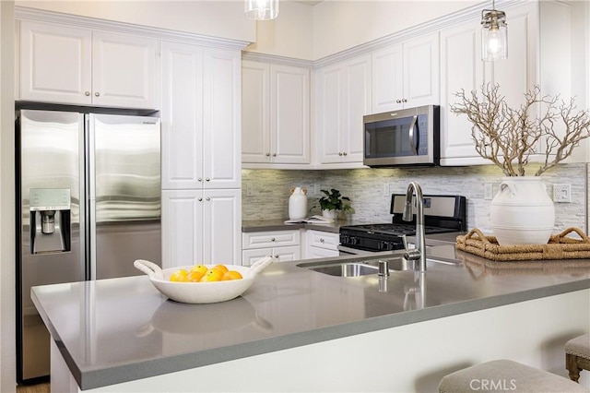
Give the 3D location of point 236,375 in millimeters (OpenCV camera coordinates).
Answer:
(-143, 437, 1260)

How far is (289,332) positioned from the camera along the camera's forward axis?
1.21 metres

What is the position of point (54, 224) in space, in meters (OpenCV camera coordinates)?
(-1.52, 0.18, 3.28)

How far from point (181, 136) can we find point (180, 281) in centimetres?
251

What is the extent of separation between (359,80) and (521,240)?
7.57 ft

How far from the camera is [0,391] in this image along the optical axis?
60.4 inches

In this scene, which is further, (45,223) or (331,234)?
(331,234)

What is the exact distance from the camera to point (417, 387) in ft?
5.23

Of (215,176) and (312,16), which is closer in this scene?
(215,176)

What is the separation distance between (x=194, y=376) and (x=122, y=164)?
250 centimetres

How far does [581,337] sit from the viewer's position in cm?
183

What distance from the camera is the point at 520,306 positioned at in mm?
1840

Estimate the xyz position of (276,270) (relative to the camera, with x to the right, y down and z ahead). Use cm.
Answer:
(-7, 29, 202)

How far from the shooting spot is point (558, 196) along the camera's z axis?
3.11 metres

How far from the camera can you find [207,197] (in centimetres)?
396

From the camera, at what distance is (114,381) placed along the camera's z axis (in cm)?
101

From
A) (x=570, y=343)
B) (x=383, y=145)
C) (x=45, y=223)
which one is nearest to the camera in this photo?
(x=570, y=343)

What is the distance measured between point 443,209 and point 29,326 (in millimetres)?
2898

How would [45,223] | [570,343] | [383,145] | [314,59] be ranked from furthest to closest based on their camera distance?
[314,59]
[383,145]
[45,223]
[570,343]

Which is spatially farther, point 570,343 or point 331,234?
point 331,234

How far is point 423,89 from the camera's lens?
11.8 ft

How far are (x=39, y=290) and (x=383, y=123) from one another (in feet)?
9.14

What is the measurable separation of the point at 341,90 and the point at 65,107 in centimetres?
217
